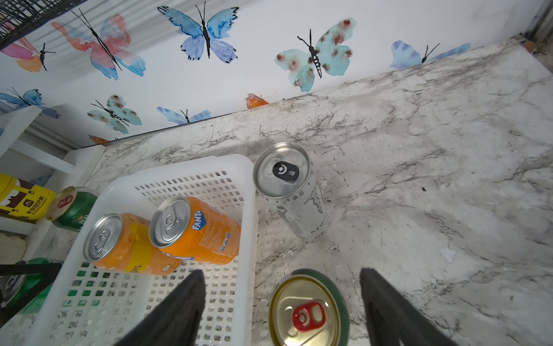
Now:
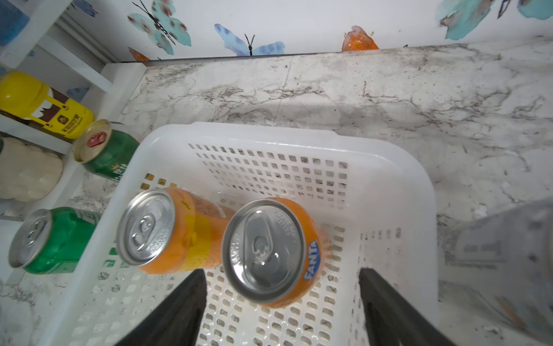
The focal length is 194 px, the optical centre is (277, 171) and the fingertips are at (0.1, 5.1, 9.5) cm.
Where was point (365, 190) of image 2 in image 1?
[245, 184]
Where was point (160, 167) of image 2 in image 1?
[116, 207]
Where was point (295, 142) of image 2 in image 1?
[195, 167]
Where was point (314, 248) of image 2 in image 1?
[199, 213]
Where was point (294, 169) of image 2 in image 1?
[203, 184]
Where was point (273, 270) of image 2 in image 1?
[175, 229]
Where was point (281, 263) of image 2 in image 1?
[179, 224]
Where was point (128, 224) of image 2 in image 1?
[92, 238]
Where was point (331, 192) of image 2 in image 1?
[232, 194]
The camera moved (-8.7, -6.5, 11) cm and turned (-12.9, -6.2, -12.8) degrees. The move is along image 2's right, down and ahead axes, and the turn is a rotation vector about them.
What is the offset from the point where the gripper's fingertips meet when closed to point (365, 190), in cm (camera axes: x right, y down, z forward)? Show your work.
Same point in image 1: (245, 184)
Lens distortion: small
Without the rotation = (245, 184) rotated by (12.9, 6.2, 12.8) degrees = (269, 135)
Shift in x = 269 - 365 = -96 px
Pixels from centre = 269 - 277 = -8 px
Depth = (focal length · move right - pixels from centre · move ahead) / shift = (194 · (-8.7) - (-8) · 11) / (-96) = (-1687.8 - (-88)) / (-96) = -1599.8 / (-96) = 16.7 cm
Right of the camera ≈ 7.5 cm
Down from the camera ≈ 1.5 cm
Offset = (right, down, depth) - fingertips = (7.5, 1.5, 16.7) - (0.1, 5.1, 9.5) = (7.4, -3.6, 7.2) cm
Between the fingers? no
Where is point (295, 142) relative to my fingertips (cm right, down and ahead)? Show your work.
Same point in image 1: (195, 167)
Lens distortion: small
Without the rotation = (195, 167) rotated by (12.9, 6.2, 12.8) degrees = (224, 108)
Shift in x = 224 - 295 = -71 px
Pixels from centre = 224 - 277 = -53 px
Depth = (focal length · move right - pixels from centre · move ahead) / shift = (194 · (-8.7) - (-53) · 11) / (-71) = (-1687.8 - (-583)) / (-71) = -1104.8 / (-71) = 15.6 cm
Right of the camera = (x - centre x) · depth / focal length = (295 - 277) · 15.6 / 194 = 1.4 cm
Down from the camera = (y - centre y) · depth / focal length = (142 - 171) · 15.6 / 194 = -2.3 cm
Offset = (right, down, depth) - fingertips = (1.4, -2.3, 15.6) - (0.1, 5.1, 9.5) = (1.3, -7.4, 6.1) cm
Between the fingers? no
